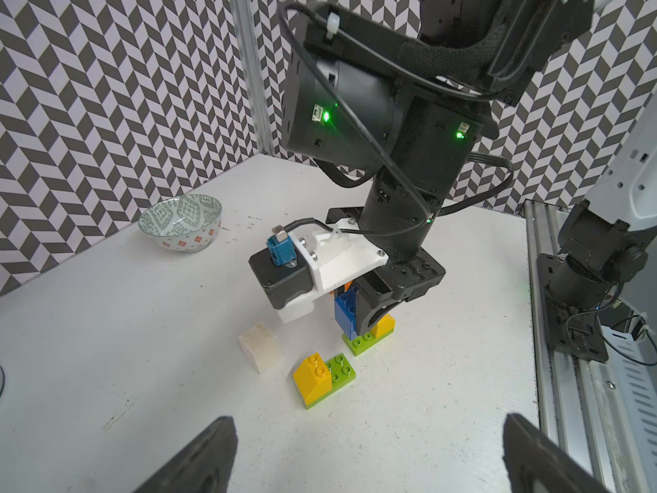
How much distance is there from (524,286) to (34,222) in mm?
724

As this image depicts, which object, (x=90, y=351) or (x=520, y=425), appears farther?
(x=90, y=351)

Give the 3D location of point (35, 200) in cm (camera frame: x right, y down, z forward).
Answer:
(-40.3, -5.8, 42.7)

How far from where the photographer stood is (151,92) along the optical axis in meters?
0.540

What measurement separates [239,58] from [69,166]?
43.8 cm

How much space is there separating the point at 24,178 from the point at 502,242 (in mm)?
734

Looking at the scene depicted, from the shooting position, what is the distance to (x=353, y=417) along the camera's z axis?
0.275 meters

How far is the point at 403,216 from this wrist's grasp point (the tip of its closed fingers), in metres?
0.139

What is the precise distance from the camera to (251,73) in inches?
28.95

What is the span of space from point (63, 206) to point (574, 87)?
0.869m

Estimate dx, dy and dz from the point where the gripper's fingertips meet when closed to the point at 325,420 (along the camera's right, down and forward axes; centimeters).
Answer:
(-1.1, 11.2, 18.2)

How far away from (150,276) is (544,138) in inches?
29.58

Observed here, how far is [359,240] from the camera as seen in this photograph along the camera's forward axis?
215 mm

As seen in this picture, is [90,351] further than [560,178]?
No

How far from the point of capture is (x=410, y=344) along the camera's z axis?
336 millimetres

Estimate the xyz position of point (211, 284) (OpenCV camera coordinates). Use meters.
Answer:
(-0.168, 0.054, 0.418)

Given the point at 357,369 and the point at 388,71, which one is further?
the point at 357,369

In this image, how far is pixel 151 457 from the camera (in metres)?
0.257

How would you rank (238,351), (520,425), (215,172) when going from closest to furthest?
(520,425)
(238,351)
(215,172)

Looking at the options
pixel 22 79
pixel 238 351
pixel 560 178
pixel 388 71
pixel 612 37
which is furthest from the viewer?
pixel 560 178

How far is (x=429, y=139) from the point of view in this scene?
173mm

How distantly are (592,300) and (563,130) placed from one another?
35.4 centimetres

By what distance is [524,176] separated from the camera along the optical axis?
22.93 inches

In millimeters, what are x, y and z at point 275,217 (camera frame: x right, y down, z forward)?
(-97, -49, 547)

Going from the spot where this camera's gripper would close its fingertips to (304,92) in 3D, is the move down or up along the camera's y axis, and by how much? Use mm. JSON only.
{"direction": "up", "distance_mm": 129}

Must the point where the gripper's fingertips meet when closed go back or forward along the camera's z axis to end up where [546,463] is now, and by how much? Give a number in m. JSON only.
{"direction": "back", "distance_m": 0.033}

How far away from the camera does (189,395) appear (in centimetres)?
29.9
